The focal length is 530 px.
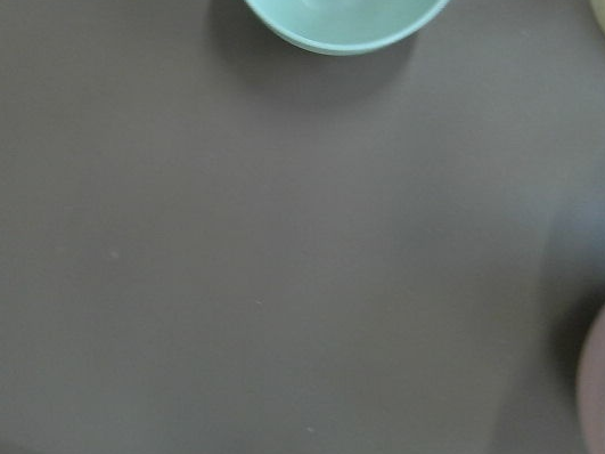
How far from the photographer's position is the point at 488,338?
1.125ft

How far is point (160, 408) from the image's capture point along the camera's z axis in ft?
1.115

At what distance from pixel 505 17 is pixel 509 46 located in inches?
0.74

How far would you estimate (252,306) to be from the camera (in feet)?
1.120

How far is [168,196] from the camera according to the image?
1.117 ft

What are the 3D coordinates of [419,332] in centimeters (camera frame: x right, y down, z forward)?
(7.5, 6.8, 34.3)

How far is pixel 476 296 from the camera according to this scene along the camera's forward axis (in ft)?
1.126

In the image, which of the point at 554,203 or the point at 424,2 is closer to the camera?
the point at 424,2

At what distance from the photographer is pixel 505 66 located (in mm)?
344

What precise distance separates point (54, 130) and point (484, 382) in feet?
1.061

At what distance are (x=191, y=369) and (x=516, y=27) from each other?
30.5 centimetres

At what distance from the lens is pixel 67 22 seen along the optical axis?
340 mm

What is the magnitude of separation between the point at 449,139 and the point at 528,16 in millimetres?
95

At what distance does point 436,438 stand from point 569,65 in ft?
0.835

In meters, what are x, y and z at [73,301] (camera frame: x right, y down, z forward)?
(-0.149, 0.049, 0.339)

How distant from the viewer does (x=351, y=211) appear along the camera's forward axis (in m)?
0.342

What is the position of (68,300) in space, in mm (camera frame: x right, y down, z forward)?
(-152, 48, 339)

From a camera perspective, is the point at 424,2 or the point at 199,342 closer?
the point at 424,2

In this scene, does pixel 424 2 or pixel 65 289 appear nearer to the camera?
pixel 424 2

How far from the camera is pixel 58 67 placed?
34.0 cm

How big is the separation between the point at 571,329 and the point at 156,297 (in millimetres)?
267
